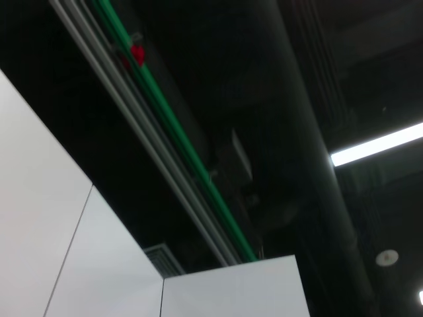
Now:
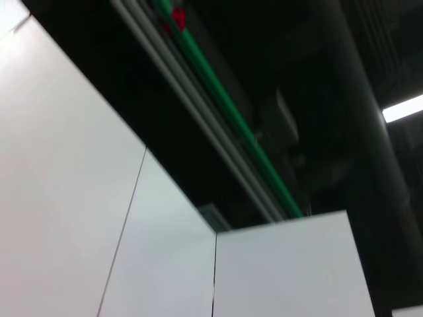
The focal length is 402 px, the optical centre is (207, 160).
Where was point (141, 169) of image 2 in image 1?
[85, 207]
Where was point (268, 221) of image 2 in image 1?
[219, 262]
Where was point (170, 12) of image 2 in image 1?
[129, 46]
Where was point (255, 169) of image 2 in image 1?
[209, 207]
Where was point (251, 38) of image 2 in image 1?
[209, 79]
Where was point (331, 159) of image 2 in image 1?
[283, 200]
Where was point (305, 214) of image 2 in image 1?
[257, 255]
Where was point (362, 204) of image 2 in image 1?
[312, 245]
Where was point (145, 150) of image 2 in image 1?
[91, 187]
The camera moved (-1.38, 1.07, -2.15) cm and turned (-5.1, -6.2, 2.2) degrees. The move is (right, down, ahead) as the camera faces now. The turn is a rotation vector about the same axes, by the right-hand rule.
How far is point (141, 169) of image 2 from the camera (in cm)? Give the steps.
Match in image 1: (85, 207)
Lens distortion: small
Corrected for the turn = (85, 207) rotated by (5.1, 6.2, -2.2) degrees = (133, 174)
Disparity in x = 133 - 141 = -8 px, too small to triangulate
Estimated depth: about 100.0 cm
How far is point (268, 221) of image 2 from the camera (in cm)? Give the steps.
Match in image 1: (219, 262)
Lens distortion: small
Corrected for the turn = (219, 262) rotated by (5.1, 6.2, -2.2) degrees = (265, 224)
Disparity in x = 265 - 268 = -3 px, too small to triangulate
Estimated depth: about 307.9 cm
